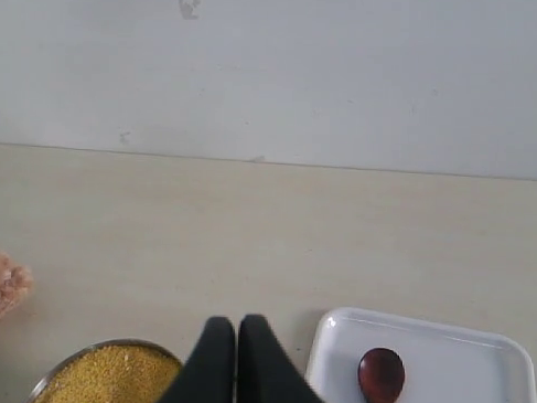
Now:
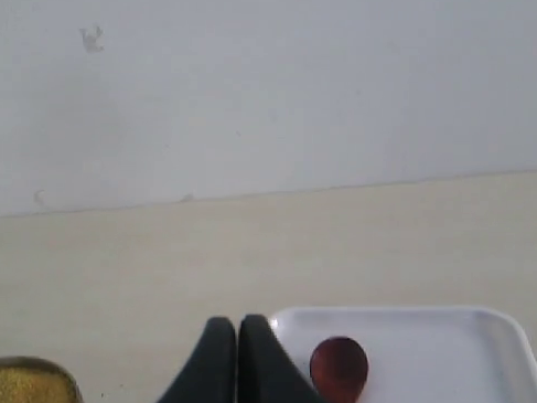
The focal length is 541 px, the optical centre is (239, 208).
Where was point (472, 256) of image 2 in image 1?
[507, 277]
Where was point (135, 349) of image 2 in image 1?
hidden
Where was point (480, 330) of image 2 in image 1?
[498, 356]
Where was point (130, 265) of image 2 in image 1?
[210, 230]
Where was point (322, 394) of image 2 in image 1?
[365, 396]
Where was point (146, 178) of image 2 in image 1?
[224, 139]
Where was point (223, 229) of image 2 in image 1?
[291, 203]
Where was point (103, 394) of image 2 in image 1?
hidden
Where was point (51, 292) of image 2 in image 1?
[144, 246]
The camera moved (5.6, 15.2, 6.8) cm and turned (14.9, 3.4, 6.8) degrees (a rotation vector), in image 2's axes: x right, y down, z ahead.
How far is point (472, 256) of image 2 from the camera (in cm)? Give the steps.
Same point in image 1: (507, 277)
Lens distortion: small
With the camera's turn undone = (507, 277) rotated by (-14.9, -3.4, -6.8) degrees = (498, 391)
Parallax in y = 391 - 256 = 135 px
Pixels from centre = 391 - 208 = 183 px
Depth = (focal length * move down - pixels from centre * move ahead) / parallax = (541 * 15.2 - 183 * 6.8) / 135 = (8223.2 - 1244.4) / 135 = 6978.8 / 135 = 51.7 cm
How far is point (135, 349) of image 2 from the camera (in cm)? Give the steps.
Same point in image 1: hidden, so can't triangulate
Depth by eye ~ 47.3 cm
